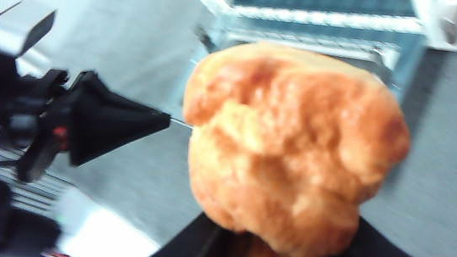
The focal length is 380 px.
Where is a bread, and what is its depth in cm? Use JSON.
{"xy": [290, 150], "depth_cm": 7.6}
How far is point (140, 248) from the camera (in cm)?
45.0
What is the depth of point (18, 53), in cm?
30.4
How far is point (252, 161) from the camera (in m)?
0.075
